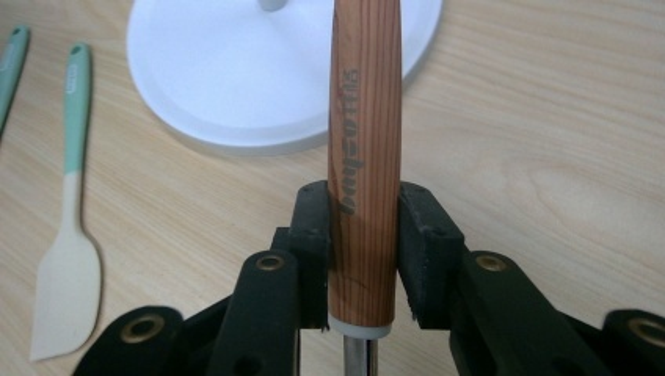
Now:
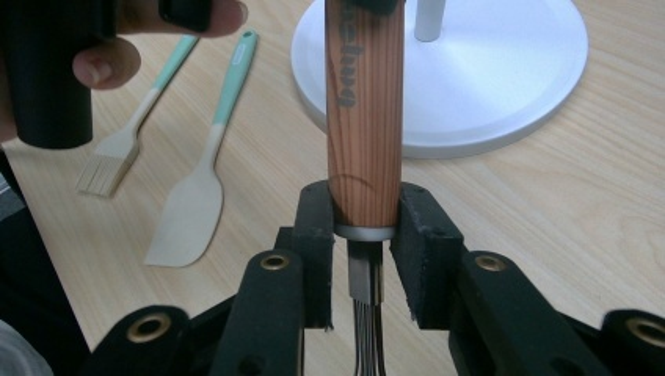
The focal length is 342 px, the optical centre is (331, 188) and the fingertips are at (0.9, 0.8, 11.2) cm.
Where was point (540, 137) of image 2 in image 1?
[415, 92]
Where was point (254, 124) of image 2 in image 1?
[114, 160]
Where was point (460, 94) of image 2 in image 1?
[323, 67]
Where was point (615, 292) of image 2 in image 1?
[508, 243]
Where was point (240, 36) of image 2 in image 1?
[68, 54]
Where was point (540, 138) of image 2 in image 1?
[415, 94]
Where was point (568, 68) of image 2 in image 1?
[426, 5]
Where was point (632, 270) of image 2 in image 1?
[520, 215]
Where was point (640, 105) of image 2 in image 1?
[506, 29]
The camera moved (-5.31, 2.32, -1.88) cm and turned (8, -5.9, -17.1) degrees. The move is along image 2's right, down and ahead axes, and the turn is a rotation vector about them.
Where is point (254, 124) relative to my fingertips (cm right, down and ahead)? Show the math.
In image 1: (114, 160)
Lens distortion: small
Without the rotation = (114, 160) rotated by (-8, 5.9, 17.1) degrees = (172, 154)
Shift in x = 172 - 254 = -82 px
Pixels from centre = 172 - 331 = -159 px
Depth = (focal length × move right - pixels from centre × move ahead) / shift = (342 × (-5.31) - (-159) × (-1.88)) / (-82) = (-1816.02 - 298.92) / (-82) = -2114.94 / (-82) = 25.8 cm
Right of the camera = (x - centre x) × depth / focal length = (254 - 331) × 25.8 / 342 = -5.8 cm
Down from the camera = (y - centre y) × depth / focal length = (124 - 188) × 25.8 / 342 = -4.8 cm
From the fingertips = (right, down, depth) - fingertips = (-5.8, -4.8, 25.8) - (0.9, 0.8, 11.2) = (-6.7, -5.6, 14.6) cm
Would closing now pinch that exact spot? no
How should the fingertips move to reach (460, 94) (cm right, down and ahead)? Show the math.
In image 1: (323, 67)
Lens distortion: small
Without the rotation = (323, 67) rotated by (-8, 5.9, 17.1) degrees = (385, 125)
Shift in x = 385 - 460 = -75 px
Pixels from centre = 385 - 331 = 54 px
Depth = (focal length × move right - pixels from centre × move ahead) / shift = (342 × (-5.31) - 54 × (-1.88)) / (-75) = (-1816.02 - (-101.52)) / (-75) = -1714.5 / (-75) = 22.9 cm
Right of the camera = (x - centre x) × depth / focal length = (460 - 331) × 22.9 / 342 = 8.6 cm
Down from the camera = (y - centre y) × depth / focal length = (94 - 188) × 22.9 / 342 = -6.3 cm
From the fingertips = (right, down, depth) - fingertips = (8.6, -6.3, 22.9) - (0.9, 0.8, 11.2) = (7.7, -7.1, 11.7) cm
Would closing now pinch that exact spot? no
